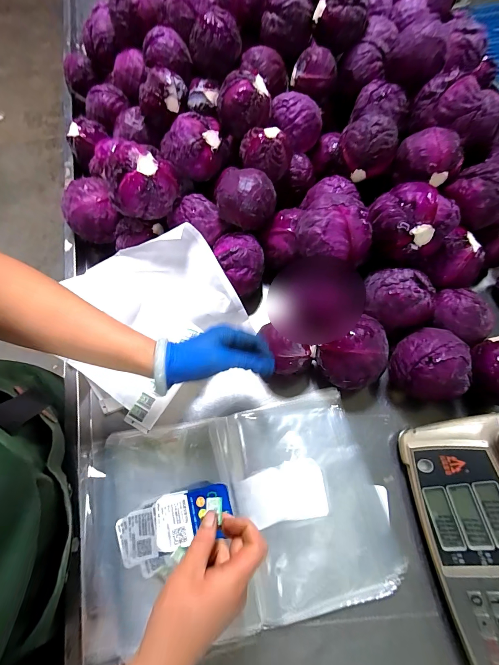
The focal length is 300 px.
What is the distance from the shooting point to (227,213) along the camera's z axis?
501 millimetres

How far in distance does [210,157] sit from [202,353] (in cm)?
38.9

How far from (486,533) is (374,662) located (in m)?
0.206

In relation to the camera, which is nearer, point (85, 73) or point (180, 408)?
point (180, 408)

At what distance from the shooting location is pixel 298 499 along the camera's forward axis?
0.419m

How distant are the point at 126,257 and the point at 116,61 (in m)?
0.478

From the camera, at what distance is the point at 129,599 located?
1.259 feet

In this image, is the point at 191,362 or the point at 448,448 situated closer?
the point at 191,362

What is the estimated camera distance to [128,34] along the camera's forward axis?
2.075ft

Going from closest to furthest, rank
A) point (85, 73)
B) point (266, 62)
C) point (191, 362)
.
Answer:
point (191, 362) < point (266, 62) < point (85, 73)

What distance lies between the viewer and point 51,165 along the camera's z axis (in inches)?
70.11

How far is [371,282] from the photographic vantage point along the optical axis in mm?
469

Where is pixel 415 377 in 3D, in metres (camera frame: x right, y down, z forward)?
(0.236, 0.064, 0.431)

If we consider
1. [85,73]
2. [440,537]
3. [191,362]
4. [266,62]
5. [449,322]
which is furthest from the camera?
[85,73]

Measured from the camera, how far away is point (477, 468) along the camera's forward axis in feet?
1.279

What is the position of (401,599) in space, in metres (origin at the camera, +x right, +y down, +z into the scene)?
(0.194, 0.341, 0.386)

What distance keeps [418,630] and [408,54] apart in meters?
0.832

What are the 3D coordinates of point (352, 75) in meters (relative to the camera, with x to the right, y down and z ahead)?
(0.191, -0.478, 0.562)

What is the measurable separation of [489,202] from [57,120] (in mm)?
2210

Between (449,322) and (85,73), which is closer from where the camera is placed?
(449,322)

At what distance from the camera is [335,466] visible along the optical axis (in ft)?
1.453

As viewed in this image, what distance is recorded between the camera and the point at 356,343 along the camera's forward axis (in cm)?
42.0

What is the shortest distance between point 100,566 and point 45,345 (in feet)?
0.991
